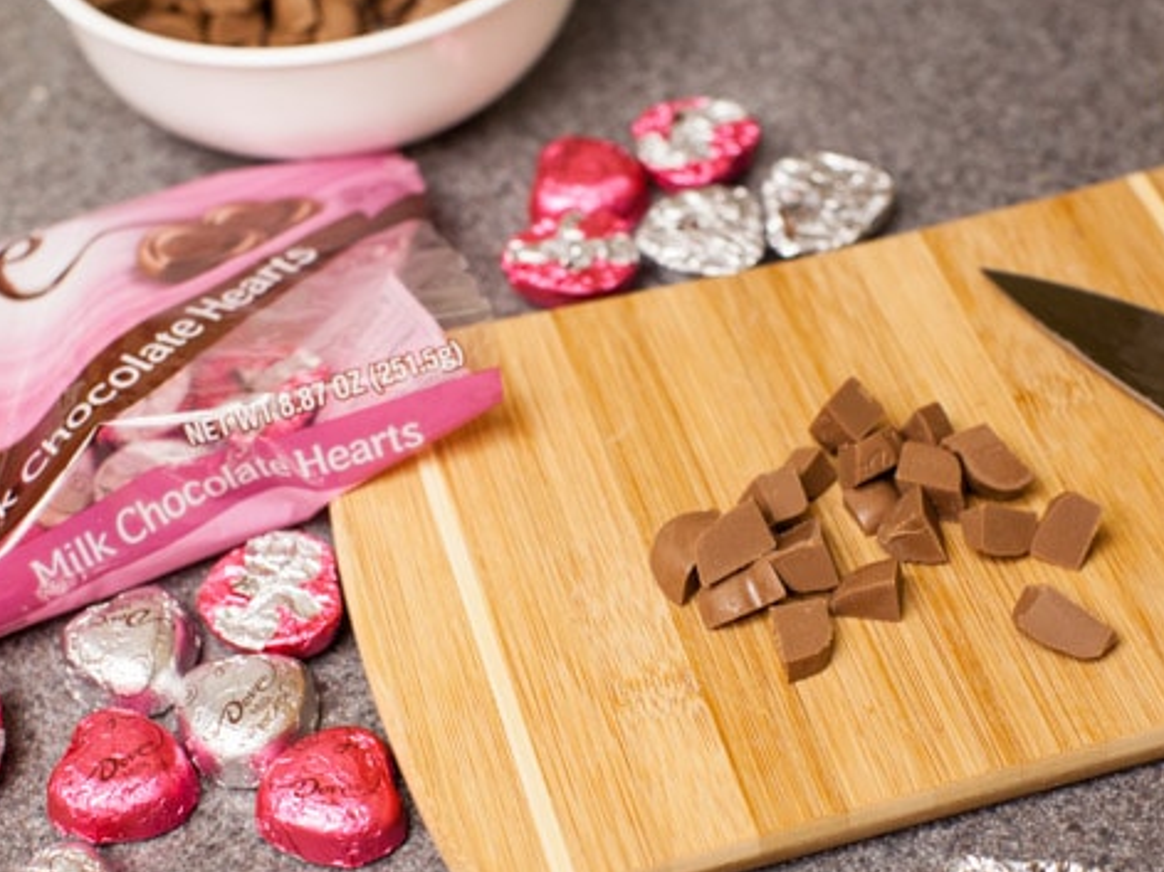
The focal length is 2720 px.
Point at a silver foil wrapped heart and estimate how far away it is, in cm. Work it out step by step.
Location: (245, 715)
Edges: (191, 754), (307, 670)
Apparent size = √((307 − 191)² + (754 − 670)²) = 143 px
Actual size ≈ 3.0 cm
Depth = focal length × actual size ÷ apparent size = 2720 × 3.0 ÷ 143 = 57.1 cm
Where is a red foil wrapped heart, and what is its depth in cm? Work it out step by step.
Location: (332, 799)
Edges: (255, 801), (401, 799)
Apparent size = √((401 − 255)² + (801 − 799)²) = 146 px
Actual size ≈ 3.0 cm
Depth = focal length × actual size ÷ apparent size = 2720 × 3.0 ÷ 146 = 55.9 cm
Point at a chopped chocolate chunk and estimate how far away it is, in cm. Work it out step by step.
Location: (1061, 623)
Edges: (1019, 601), (1108, 648)
Apparent size = √((1108 − 1019)² + (648 − 601)²) = 101 px
Actual size ≈ 2.1 cm
Depth = focal length × actual size ÷ apparent size = 2720 × 2.1 ÷ 101 = 56.6 cm
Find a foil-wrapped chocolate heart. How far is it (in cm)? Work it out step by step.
Location: (122, 781)
Edges: (48, 791), (196, 769)
Apparent size = √((196 − 48)² + (791 − 769)²) = 150 px
Actual size ≈ 3.1 cm
Depth = focal length × actual size ÷ apparent size = 2720 × 3.1 ÷ 150 = 56.2 cm
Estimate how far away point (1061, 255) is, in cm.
64.1
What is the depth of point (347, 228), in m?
0.641
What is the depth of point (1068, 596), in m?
0.572
